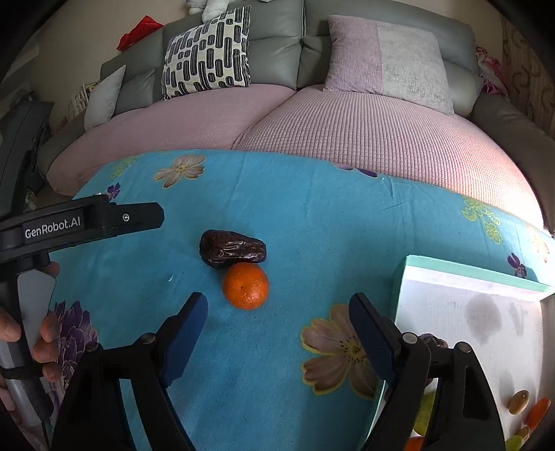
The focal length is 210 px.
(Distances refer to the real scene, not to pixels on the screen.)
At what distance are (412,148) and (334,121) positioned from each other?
149 millimetres

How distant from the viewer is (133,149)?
423 mm

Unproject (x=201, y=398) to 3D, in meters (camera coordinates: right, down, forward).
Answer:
(-0.055, 0.117, 0.117)

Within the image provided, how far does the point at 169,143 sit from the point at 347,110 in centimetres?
39.1

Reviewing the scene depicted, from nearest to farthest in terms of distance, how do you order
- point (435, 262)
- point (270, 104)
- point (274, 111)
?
1. point (435, 262)
2. point (274, 111)
3. point (270, 104)

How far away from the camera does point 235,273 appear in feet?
0.498

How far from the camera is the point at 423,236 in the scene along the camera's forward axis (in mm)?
180

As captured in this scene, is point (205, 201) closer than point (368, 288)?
No

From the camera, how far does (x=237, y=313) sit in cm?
16.0

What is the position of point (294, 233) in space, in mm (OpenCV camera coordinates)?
(17, -5, 200)

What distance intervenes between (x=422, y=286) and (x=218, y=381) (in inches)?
7.09

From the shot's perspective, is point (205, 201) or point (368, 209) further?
point (205, 201)

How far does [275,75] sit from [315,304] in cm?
83.3

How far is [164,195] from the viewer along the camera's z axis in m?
0.255

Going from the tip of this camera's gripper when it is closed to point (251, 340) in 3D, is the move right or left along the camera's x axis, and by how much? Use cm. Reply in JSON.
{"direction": "left", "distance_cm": 2.0}

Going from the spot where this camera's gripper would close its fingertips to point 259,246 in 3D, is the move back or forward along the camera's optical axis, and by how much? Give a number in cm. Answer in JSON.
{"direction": "forward", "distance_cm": 4.3}

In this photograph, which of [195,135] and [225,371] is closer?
[225,371]

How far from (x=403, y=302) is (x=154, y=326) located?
211 millimetres

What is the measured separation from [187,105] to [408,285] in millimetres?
697

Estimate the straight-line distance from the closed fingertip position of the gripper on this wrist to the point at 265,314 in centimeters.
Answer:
3.7

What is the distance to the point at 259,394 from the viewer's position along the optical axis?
0.119 meters

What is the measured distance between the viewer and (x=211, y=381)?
0.411 ft

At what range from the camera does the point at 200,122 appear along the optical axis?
1.398 feet

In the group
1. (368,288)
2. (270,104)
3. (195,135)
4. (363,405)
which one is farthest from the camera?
(270,104)

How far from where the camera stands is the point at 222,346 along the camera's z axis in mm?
143

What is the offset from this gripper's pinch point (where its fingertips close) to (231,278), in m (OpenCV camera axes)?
(-0.034, -0.007, 0.021)

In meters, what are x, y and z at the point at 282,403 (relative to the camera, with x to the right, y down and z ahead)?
(0.004, 0.113, 0.114)
